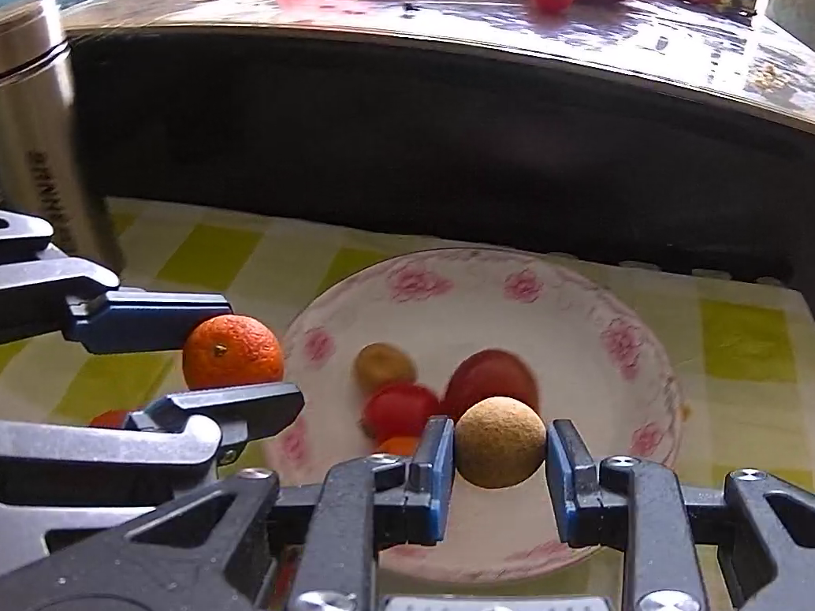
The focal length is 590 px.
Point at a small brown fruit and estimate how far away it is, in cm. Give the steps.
Position in the image: (382, 366)
Endpoints: (353, 375), (410, 357)
Span in the image = √((410 - 353)² + (375 - 357)²) = 60 px
True span ≈ 2.7 cm
Depth = focal length × true span / span in the image = 590 × 2.7 / 60 = 26.6 cm
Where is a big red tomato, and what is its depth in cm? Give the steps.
Position in the image: (491, 372)
Endpoints: (446, 387), (536, 378)
Span in the image = √((536 - 446)² + (387 - 378)²) = 90 px
True span ≈ 3.7 cm
Depth = focal length × true span / span in the image = 590 × 3.7 / 90 = 24.3 cm
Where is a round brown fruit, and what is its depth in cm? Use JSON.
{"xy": [499, 443], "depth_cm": 13.2}
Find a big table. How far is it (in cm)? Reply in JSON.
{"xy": [491, 143], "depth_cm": 31.8}
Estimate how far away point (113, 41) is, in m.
0.29
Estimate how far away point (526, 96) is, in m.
0.29
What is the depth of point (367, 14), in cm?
30.7
